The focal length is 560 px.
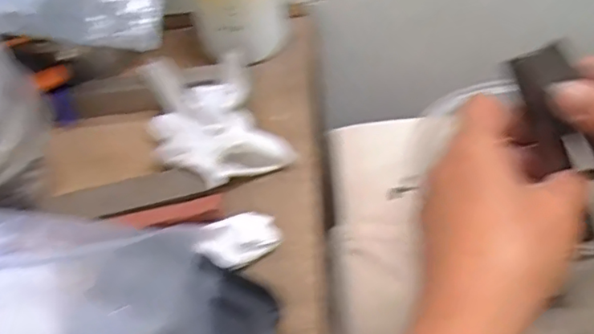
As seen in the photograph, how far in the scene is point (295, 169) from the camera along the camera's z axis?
392 millimetres

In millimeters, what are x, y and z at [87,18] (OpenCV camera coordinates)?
(-140, -99, 371)

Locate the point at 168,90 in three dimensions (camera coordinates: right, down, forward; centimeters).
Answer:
(-9.7, -5.8, 41.8)

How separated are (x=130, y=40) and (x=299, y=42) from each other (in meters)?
0.164

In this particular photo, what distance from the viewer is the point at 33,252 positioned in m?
0.291

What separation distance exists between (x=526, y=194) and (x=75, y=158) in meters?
0.312

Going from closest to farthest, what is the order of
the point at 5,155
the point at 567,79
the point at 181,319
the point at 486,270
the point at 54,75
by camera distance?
the point at 486,270, the point at 567,79, the point at 181,319, the point at 5,155, the point at 54,75

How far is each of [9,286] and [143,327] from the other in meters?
0.070

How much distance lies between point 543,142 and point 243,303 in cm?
18.3

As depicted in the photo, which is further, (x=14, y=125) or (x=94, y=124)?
(x=94, y=124)

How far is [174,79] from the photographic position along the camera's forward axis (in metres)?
0.418

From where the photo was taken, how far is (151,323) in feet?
0.980

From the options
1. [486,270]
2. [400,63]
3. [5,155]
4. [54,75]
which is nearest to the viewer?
[486,270]

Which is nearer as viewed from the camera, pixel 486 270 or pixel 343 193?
pixel 486 270

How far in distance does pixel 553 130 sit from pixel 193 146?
0.709 ft

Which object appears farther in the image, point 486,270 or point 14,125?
point 14,125

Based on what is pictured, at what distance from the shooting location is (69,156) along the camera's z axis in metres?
0.405

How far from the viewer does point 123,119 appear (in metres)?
0.439

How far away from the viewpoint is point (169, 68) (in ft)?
1.369

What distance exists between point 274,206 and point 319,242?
4.0cm

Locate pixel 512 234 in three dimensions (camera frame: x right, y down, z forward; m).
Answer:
(0.081, 0.025, 0.209)

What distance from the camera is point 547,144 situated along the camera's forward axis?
0.908 feet

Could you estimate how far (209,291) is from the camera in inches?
12.48
